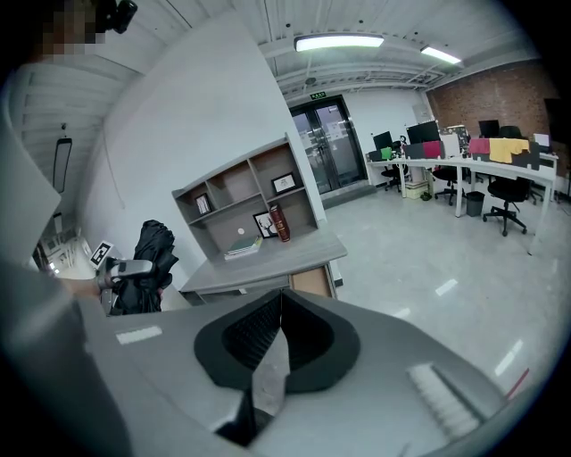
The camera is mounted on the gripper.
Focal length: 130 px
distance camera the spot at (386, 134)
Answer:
Approximately 203.2 cm.
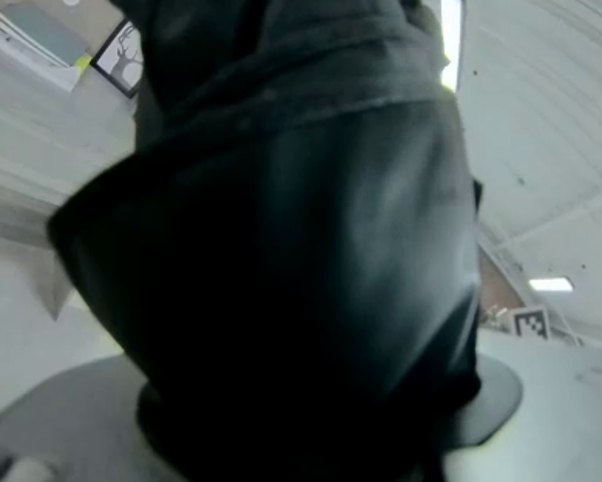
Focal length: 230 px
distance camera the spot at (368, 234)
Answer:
Approximately 7.4 cm.
